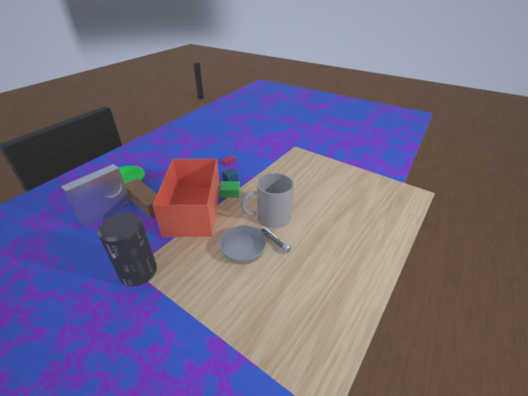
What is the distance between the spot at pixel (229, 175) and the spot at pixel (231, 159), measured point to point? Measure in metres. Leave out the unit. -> 0.10
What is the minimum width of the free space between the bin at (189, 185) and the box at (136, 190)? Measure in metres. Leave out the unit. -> 0.01
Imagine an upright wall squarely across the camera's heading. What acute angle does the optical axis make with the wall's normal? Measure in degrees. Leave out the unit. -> 38
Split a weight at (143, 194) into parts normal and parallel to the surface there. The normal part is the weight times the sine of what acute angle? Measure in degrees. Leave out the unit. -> 90
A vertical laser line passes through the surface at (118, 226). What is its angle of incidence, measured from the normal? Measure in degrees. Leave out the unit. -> 0
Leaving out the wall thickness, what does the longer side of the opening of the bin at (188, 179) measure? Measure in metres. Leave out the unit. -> 0.17
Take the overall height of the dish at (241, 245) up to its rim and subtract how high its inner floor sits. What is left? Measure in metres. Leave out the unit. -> 0.02
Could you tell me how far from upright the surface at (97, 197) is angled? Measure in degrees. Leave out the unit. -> 0
